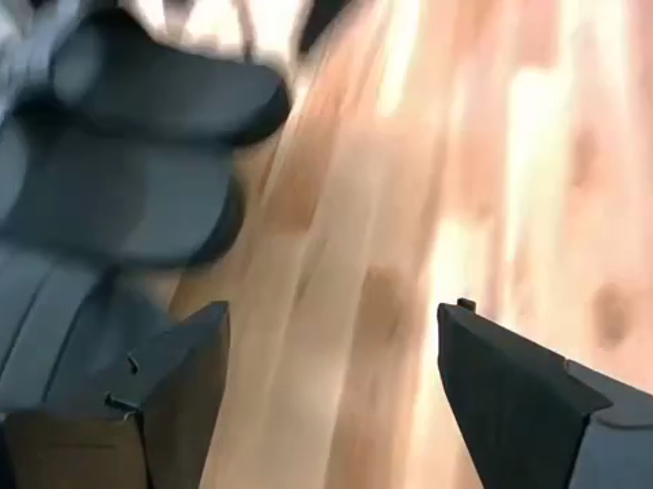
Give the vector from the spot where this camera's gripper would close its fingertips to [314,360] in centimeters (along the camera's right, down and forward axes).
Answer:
(-1.2, 5.8, 18.6)

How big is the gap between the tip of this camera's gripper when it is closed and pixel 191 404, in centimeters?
4.4

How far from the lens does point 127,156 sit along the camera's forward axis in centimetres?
27.5

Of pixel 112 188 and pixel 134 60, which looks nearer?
pixel 112 188

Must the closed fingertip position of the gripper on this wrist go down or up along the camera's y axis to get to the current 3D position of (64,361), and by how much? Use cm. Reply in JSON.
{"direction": "down", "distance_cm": 3.8}

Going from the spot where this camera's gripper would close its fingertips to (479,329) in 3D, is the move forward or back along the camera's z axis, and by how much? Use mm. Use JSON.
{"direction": "back", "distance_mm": 21}

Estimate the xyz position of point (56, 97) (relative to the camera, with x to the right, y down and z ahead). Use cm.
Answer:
(-17.4, -9.5, 27.2)

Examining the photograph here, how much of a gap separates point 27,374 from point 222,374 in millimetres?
159

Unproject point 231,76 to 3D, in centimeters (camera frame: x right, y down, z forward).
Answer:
(-6.3, -11.1, 28.8)

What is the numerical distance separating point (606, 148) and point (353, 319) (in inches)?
8.80

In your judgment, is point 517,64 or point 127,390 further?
point 517,64

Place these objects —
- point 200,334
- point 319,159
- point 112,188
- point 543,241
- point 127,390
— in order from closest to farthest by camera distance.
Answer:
point 127,390 → point 200,334 → point 112,188 → point 543,241 → point 319,159

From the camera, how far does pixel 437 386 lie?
0.283 metres

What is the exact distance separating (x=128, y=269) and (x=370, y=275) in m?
0.159

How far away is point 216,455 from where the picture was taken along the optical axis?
276 mm

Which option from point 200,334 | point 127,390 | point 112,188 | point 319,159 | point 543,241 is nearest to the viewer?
point 127,390

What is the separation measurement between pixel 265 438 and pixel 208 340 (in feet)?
0.729

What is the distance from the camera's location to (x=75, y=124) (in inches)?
11.35

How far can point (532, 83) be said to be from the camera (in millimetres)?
364

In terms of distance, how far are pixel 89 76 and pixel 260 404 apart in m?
0.257

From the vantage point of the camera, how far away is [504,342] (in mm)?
82

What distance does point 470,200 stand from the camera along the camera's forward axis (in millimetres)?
324

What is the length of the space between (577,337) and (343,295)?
14.9cm

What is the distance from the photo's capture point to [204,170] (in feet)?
0.847

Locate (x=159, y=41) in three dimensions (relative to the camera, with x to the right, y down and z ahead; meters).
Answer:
(-0.123, -0.150, 0.317)

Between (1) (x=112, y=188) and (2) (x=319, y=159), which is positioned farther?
(2) (x=319, y=159)

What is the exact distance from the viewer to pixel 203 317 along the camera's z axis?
0.310 ft
